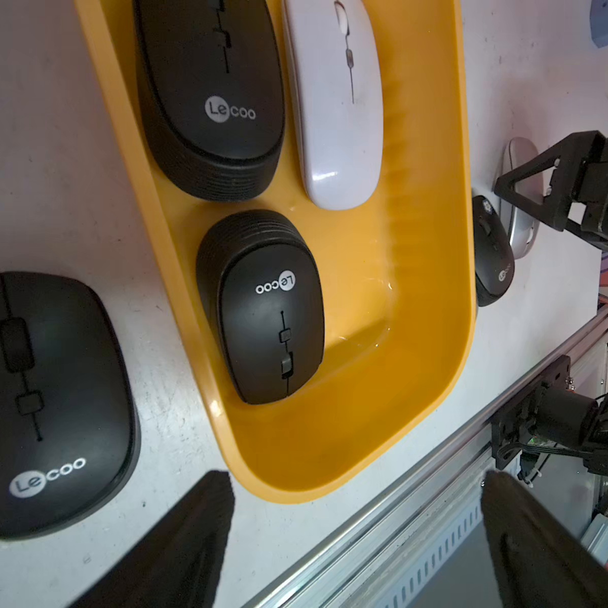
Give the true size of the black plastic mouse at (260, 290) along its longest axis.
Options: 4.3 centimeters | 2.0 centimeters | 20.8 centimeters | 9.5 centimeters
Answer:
9.5 centimeters
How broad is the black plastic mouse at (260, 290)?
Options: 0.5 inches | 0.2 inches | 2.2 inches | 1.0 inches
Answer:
2.2 inches
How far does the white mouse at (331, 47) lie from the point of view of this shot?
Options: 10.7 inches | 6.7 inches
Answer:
6.7 inches
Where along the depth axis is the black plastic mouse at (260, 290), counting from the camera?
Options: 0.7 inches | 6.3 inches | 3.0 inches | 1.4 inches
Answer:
6.3 inches
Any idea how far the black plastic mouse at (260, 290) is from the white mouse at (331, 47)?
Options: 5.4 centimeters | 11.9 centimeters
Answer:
11.9 centimeters
